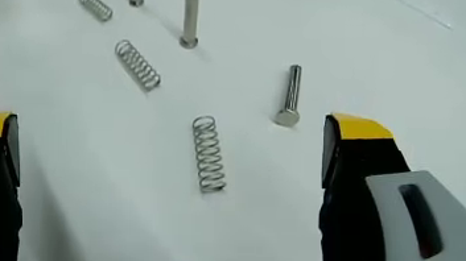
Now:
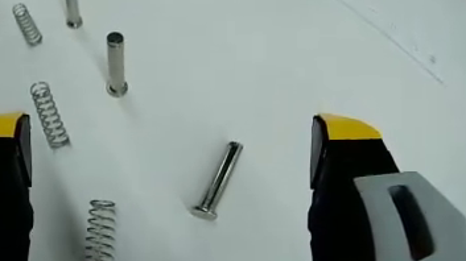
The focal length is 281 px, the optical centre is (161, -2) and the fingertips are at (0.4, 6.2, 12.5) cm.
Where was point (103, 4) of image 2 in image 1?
out of view
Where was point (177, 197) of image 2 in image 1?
[260, 112]
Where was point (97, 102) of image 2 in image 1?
[175, 52]
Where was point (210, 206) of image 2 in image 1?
[292, 107]
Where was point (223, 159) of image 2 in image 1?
[290, 77]
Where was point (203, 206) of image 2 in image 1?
[286, 108]
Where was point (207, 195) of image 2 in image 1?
[287, 102]
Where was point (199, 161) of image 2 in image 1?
[270, 86]
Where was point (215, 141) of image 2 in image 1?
[278, 69]
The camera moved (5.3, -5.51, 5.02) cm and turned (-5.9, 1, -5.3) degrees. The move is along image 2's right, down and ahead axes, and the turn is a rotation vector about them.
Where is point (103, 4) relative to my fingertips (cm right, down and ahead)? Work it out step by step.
In image 1: out of view, so can't triangulate
Estimated depth ≈ 29.8 cm
Right of the camera ≈ -6.3 cm
Down from the camera ≈ 0.7 cm
Offset = (right, down, depth) - fingertips = (-6.3, 0.7, 29.8) - (0.4, 6.2, 12.5) = (-6.7, -5.5, 17.3) cm
Is that point where the fingertips would close? no
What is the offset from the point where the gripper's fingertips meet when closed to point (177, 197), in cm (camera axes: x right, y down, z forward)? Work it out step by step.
In image 1: (260, 112)
Lens distortion: too large to triangulate
Estimated depth ≈ 14.5 cm
Right of the camera ≈ 1.0 cm
Down from the camera ≈ 12.7 cm
Offset = (right, down, depth) - fingertips = (1.0, 12.7, 14.5) - (0.4, 6.2, 12.5) = (0.6, 6.5, 2.0) cm
Is that point where the fingertips would close? no
